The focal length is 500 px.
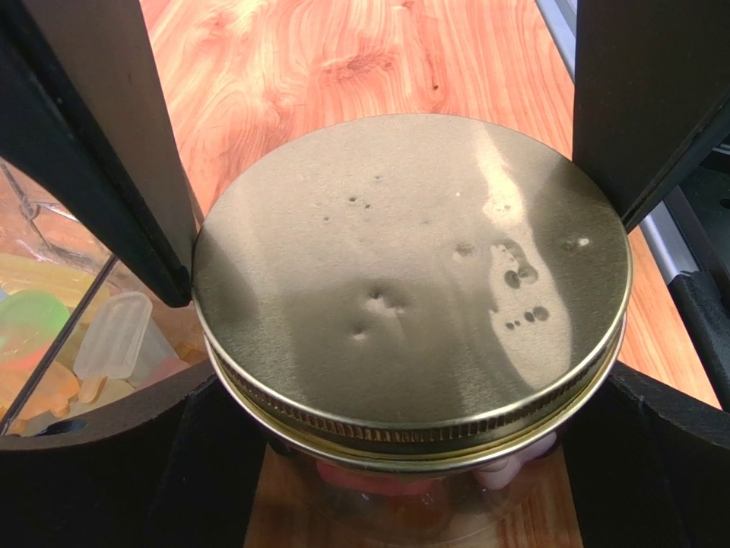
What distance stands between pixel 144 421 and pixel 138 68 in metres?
0.052

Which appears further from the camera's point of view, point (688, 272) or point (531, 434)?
point (688, 272)

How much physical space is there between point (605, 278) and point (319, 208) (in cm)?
5.5

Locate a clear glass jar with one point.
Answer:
(427, 502)

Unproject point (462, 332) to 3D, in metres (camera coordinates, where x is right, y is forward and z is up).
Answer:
(0.016, 0.077, -0.009)

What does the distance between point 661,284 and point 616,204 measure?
0.272 feet

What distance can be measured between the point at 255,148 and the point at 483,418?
0.587ft

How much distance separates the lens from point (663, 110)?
74 mm

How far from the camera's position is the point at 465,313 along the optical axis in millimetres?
79

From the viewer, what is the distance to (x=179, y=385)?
0.096 metres

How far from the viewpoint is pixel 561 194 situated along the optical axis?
0.306 feet

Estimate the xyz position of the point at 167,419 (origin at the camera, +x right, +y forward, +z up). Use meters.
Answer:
(-0.032, 0.084, -0.024)

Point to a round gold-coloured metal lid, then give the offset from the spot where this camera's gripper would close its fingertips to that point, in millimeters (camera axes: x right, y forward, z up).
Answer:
(411, 285), offset (-7, -64, 18)

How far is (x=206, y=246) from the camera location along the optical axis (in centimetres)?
9.5

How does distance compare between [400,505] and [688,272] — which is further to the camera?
[688,272]

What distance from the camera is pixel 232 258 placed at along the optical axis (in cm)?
9.3

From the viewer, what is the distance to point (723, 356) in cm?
13.4

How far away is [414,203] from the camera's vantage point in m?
0.097

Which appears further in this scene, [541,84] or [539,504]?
[541,84]
